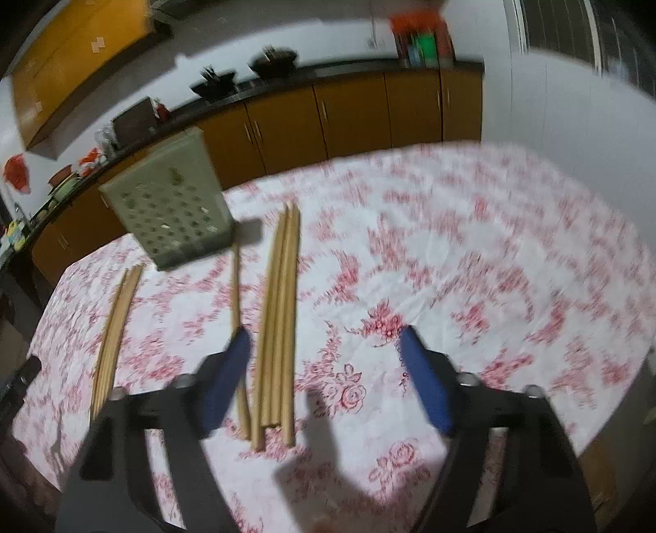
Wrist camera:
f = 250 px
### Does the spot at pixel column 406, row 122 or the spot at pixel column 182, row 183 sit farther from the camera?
The spot at pixel column 406, row 122.

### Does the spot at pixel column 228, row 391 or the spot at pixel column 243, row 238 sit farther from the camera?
The spot at pixel column 243, row 238.

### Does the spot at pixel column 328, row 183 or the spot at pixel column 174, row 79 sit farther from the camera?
The spot at pixel column 174, row 79.

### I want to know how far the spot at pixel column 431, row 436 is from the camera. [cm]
12.4 centimeters.

